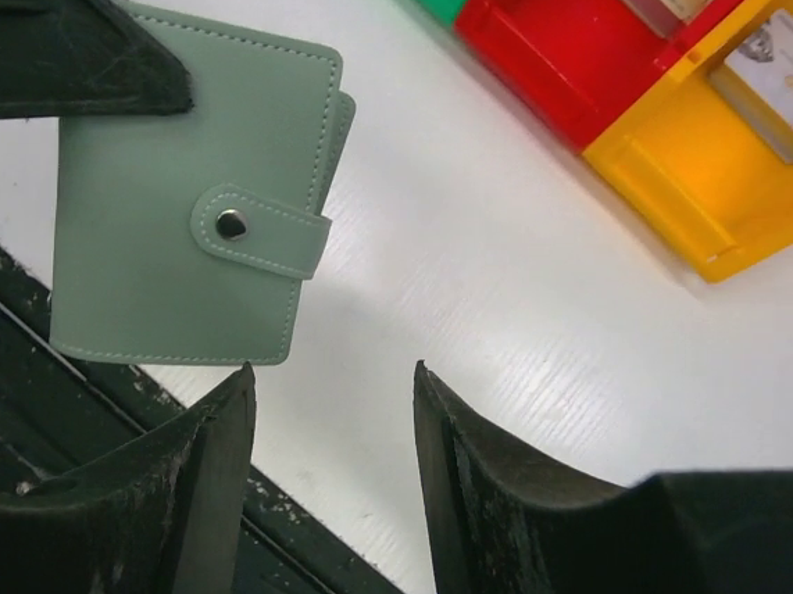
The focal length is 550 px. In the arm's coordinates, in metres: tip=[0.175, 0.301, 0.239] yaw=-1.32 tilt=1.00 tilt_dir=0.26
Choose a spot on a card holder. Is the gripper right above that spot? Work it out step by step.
Card holder: at (192, 229)
Where the gripper would land: (352, 383)
Error right in the picture ≈ -0.040 m
Error up in the picture ≈ 0.045 m
Picture right, in the arm's axes = (cos(yaw), sin(yaw)) = (cos(-1.32), sin(-1.32)) = (0.248, -0.969)
Picture up, in the arm's axes = (-sin(yaw), cos(yaw)) = (0.969, 0.248)
Move = error right × picture right + error up × picture up = -0.040 × (0.248, -0.969) + 0.045 × (0.969, 0.248) = (0.034, 0.050) m
Goal = tip + move = (0.175, 0.301) + (0.034, 0.050) = (0.209, 0.351) m
Distance to move = √(0.034² + 0.050²) = 0.060 m
Lined up (within 0.02 m)? 0.060 ≥ 0.02, so no
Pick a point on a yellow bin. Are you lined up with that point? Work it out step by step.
Yellow bin: at (682, 157)
Where the gripper would land: (352, 383)
Error right in the picture ≈ 0.233 m
Error up in the picture ≈ 0.152 m
Picture right, in the arm's axes = (cos(yaw), sin(yaw)) = (cos(-1.32), sin(-1.32)) = (0.248, -0.969)
Picture up, in the arm's axes = (-sin(yaw), cos(yaw)) = (0.969, 0.248)
Move = error right × picture right + error up × picture up = 0.233 × (0.248, -0.969) + 0.152 × (0.969, 0.248) = (0.205, -0.188) m
Goal = tip + move = (0.175, 0.301) + (0.205, -0.188) = (0.380, 0.113) m
Distance to move = √(0.205² + (-0.188)²) = 0.278 m
Lined up (within 0.02 m)? 0.278 ≥ 0.02, so no
